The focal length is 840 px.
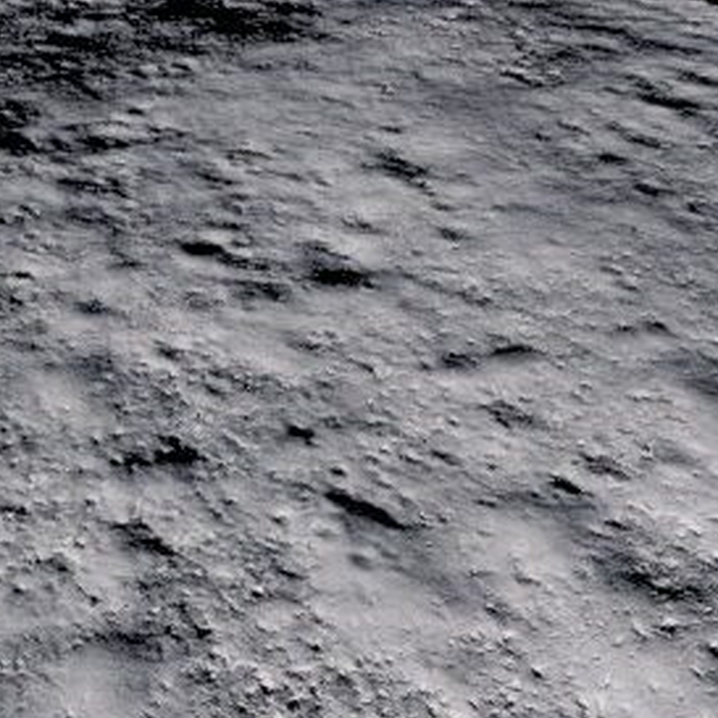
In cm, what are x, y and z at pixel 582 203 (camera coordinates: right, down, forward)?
(328, -237, 1267)

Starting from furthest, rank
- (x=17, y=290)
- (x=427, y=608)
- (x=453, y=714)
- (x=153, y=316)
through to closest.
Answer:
1. (x=17, y=290)
2. (x=153, y=316)
3. (x=427, y=608)
4. (x=453, y=714)

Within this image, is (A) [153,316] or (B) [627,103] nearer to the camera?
(A) [153,316]

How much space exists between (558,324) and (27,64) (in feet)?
50.2

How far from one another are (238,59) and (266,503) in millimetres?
12139

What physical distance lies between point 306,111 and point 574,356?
7932 millimetres

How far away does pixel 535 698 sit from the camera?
7.50 m

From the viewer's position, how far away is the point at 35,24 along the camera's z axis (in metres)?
21.4

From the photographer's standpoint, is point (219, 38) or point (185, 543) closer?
point (185, 543)

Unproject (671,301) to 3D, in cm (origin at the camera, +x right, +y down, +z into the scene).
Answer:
(385, -81, 1095)

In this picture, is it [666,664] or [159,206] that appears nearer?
[666,664]

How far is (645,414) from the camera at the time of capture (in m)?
9.65

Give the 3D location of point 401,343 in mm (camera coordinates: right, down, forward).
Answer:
(489, -264, 10724)

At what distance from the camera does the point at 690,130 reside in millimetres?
13922

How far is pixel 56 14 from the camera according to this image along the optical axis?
858 inches

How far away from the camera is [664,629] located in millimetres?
7871

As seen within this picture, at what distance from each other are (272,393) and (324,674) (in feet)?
11.3

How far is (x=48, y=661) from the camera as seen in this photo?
25.9 feet

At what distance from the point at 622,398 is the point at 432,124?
6960 mm

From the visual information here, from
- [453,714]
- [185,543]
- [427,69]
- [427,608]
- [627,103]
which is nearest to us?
[453,714]

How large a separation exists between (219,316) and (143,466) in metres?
2.62

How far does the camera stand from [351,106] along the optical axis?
15664 mm

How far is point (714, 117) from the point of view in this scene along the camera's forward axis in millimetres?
14173
